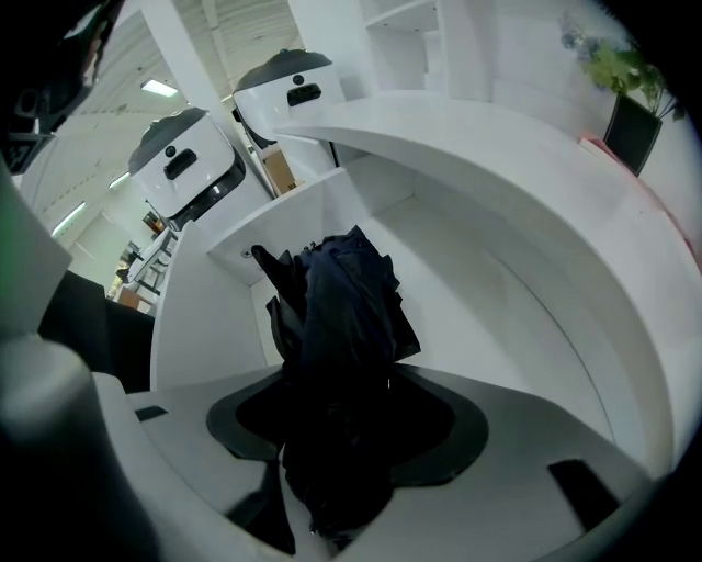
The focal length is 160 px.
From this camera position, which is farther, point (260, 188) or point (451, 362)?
point (260, 188)

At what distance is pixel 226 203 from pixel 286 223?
1.794ft

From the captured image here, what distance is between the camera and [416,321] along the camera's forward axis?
163mm

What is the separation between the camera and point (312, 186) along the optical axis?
0.174m

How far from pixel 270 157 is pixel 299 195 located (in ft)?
1.670

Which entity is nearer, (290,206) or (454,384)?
(454,384)

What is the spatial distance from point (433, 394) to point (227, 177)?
814 mm

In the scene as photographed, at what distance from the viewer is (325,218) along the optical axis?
0.687 ft

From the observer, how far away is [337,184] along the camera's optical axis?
0.610 feet

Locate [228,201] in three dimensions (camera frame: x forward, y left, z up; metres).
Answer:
(0.509, 0.460, 0.303)

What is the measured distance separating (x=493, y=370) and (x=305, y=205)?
268 mm

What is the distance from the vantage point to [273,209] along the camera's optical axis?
0.565 feet

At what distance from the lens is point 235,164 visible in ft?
1.649

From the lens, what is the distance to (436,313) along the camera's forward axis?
0.528 feet

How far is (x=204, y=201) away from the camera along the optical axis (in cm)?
46.0

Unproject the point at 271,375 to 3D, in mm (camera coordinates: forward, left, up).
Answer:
(80, 44, -53)
